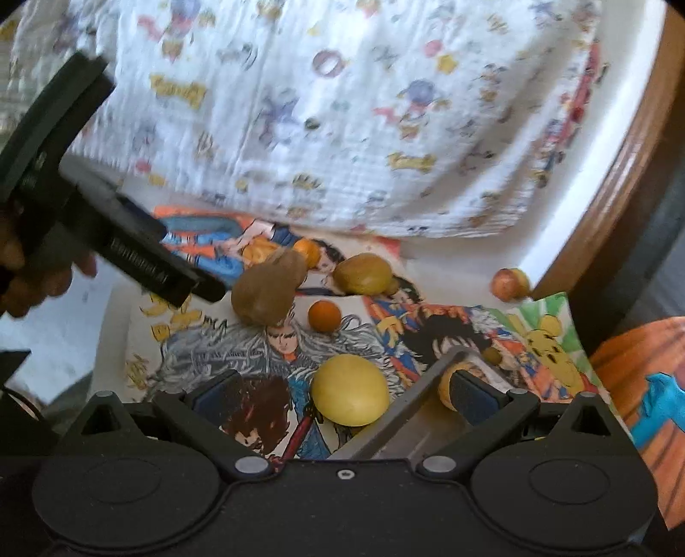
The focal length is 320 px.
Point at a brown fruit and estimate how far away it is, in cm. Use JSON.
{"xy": [268, 296], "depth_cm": 27.5}
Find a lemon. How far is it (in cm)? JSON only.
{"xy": [350, 390], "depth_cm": 22.3}
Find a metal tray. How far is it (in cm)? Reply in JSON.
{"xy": [385, 429], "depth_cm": 24.4}
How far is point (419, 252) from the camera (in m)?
0.56
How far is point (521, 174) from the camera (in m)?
0.46
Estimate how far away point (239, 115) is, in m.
0.30
